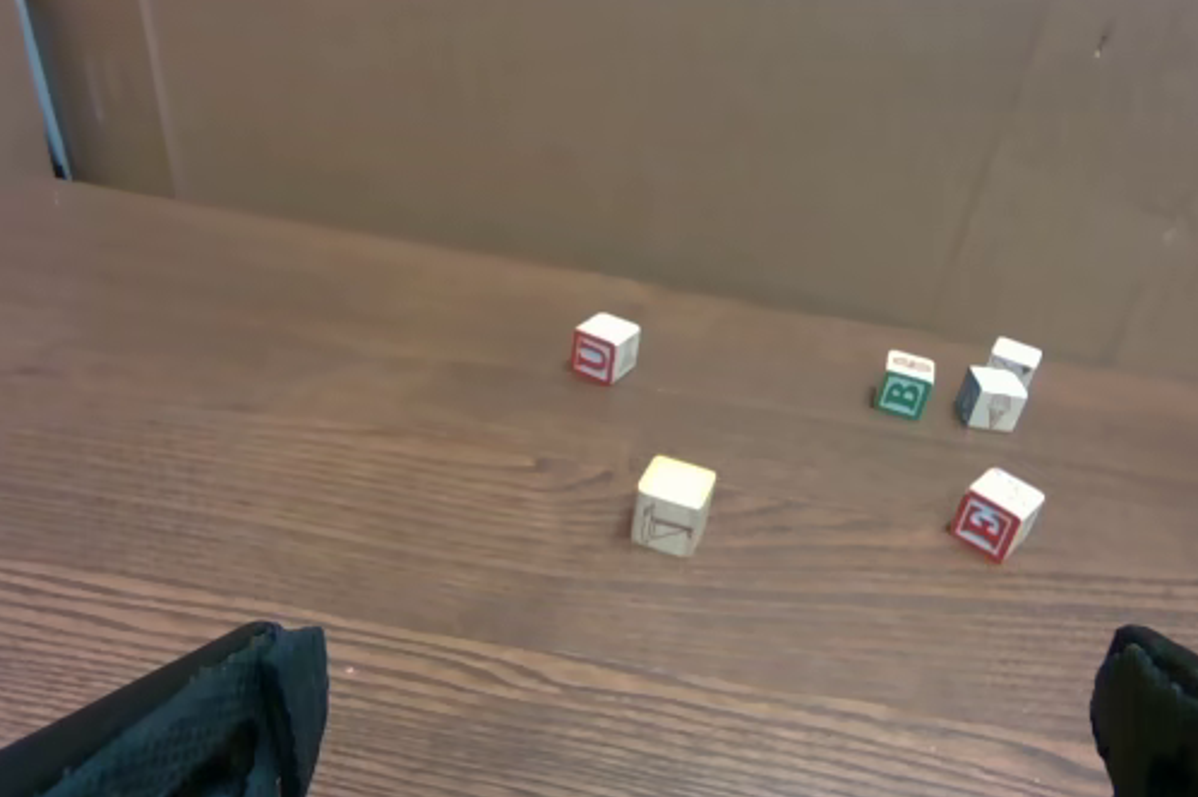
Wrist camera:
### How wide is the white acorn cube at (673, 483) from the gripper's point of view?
around 3.2 cm

